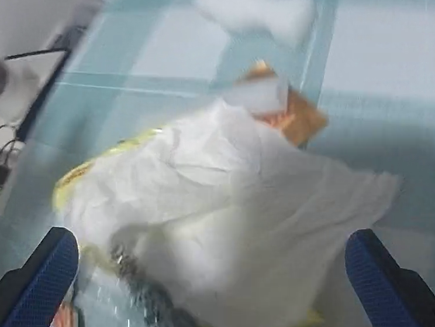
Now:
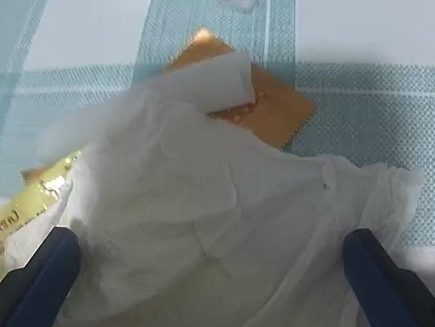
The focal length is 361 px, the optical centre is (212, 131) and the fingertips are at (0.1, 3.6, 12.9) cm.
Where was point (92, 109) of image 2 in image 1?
[176, 106]
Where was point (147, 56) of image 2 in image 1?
[219, 75]
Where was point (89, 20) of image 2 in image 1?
[183, 46]
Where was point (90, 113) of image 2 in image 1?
[174, 108]
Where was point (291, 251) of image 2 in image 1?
[286, 211]
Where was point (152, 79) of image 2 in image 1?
[220, 90]
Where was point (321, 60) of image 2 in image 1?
[340, 89]
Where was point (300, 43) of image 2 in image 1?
[327, 77]
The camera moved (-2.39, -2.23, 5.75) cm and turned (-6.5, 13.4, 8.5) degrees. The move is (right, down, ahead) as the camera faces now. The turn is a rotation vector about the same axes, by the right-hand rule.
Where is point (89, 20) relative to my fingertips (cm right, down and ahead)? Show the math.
Same point in image 1: (183, 46)
Lens distortion: too large to triangulate
Estimated depth ≈ 17.5 cm
Right of the camera ≈ -6.5 cm
Down from the camera ≈ -5.8 cm
Offset = (right, down, depth) - fingertips = (-6.5, -5.8, 17.5) - (0.1, 3.6, 12.9) = (-6.6, -9.4, 4.6) cm
Would closing now pinch that exact spot? no
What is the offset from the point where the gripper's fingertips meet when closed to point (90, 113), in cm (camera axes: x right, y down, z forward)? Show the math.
Same point in image 1: (174, 108)
Lens distortion: small
With the camera's turn undone = (174, 108) rotated by (6.5, -13.4, -8.5) degrees = (77, 77)
Parallax in y = 77 - 113 = -36 px
Pixels from centre = 77 - 131 = -54 px
Depth = (focal length × move down - pixels from centre × move ahead) / parallax = (361 × (-2.23) - (-54) × 5.75) / (-36) = (-805.03 - (-310.5)) / (-36) = -494.53 / (-36) = 13.7 cm
Right of the camera ≈ -4.9 cm
Down from the camera ≈ -0.7 cm
Offset = (right, down, depth) - fingertips = (-4.9, -0.7, 13.7) - (0.1, 3.6, 12.9) = (-5.0, -4.3, 0.8) cm
Would closing now pinch that exact spot? no
